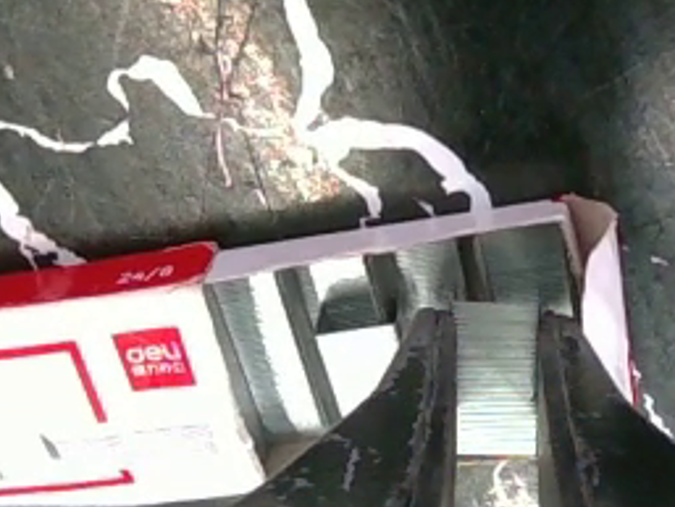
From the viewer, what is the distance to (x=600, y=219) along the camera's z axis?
143 mm

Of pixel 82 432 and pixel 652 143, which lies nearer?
pixel 652 143

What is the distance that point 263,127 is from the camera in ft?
0.479

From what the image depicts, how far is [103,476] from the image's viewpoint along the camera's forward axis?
167 millimetres

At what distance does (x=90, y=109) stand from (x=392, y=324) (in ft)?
0.170

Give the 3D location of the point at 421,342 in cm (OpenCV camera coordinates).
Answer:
(1.1, 1.1, 13.1)

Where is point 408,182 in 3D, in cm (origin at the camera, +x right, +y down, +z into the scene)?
(1.0, -1.0, 14.7)

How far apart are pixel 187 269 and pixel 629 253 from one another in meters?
0.063

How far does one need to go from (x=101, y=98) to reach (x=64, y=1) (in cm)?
1.4

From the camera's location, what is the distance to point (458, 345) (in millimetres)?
147

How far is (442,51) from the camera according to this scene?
13.6 cm

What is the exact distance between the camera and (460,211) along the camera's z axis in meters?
0.148

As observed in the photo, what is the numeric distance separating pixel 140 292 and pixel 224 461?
3.1 centimetres

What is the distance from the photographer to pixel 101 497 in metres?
0.170

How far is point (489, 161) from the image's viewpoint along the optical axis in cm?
14.3
